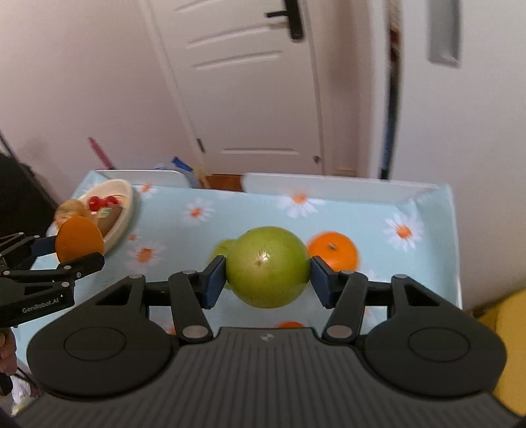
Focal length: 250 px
I'm curious how wide the green apple at <267, 262> is. I need it in mm. Use a full sentence.
From the image, the width of the green apple at <267, 262> is estimated at 44 mm.
Could you tell me how far apart the green apple at <267, 262> and the small orange at <337, 250> really are (mm)? Use a full sentence.
Between the green apple at <267, 262> and the small orange at <337, 250>, the distance is 128 mm.
Compute the depth of the small orange at <337, 250> in camera coordinates. I need it in mm. Use a full sentence.
The z-distance from the camera to the small orange at <337, 250> is 225 mm.
Let me know the depth of the green apple at <267, 262>. I need it in mm. Use a full sentence.
From the lens, the green apple at <267, 262> is about 117 mm away.
